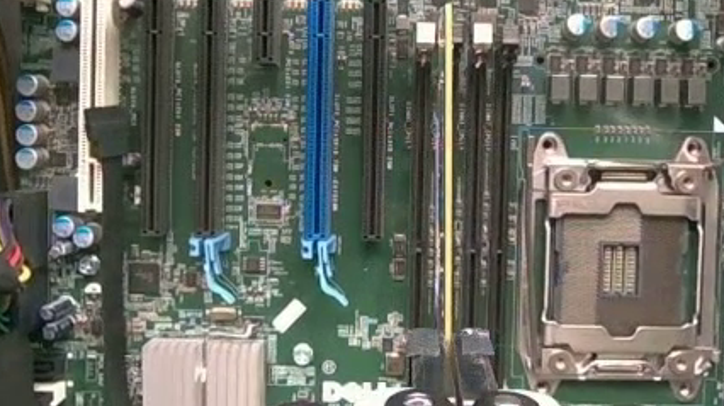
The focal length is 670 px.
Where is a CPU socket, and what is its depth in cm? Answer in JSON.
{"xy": [619, 243], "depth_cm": 26.0}
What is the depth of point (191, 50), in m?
0.260
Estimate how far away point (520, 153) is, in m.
0.263
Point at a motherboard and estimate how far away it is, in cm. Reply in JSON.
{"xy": [424, 107], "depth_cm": 26.0}
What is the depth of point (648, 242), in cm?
26.1
